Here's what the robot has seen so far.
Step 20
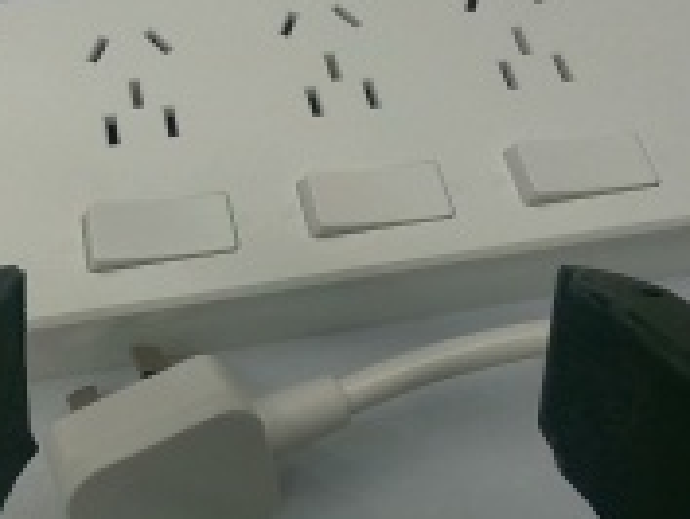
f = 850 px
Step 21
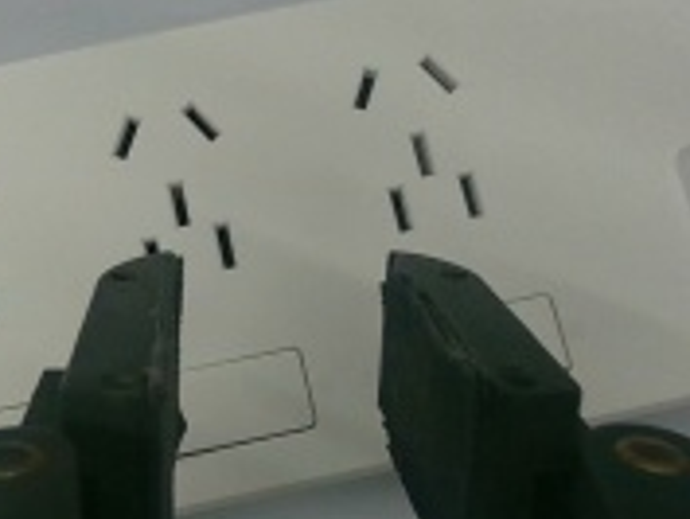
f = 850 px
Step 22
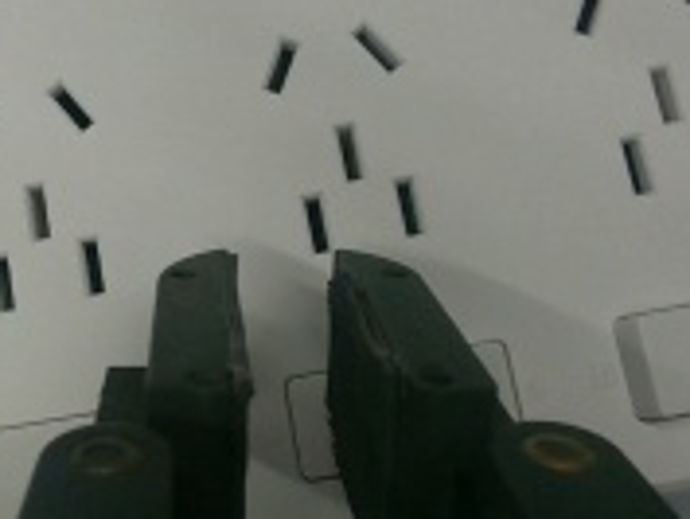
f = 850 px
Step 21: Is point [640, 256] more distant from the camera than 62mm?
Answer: Yes
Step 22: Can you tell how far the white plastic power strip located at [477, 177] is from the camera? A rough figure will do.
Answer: 119mm
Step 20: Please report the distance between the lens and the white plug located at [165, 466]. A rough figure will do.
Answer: 135mm
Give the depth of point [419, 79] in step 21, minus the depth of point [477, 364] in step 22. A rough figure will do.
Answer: 81mm
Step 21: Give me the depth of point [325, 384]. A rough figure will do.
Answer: 142mm
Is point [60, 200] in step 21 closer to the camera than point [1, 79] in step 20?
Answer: Yes
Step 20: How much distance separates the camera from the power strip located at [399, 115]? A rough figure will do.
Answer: 185mm
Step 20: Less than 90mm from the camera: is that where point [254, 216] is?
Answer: No
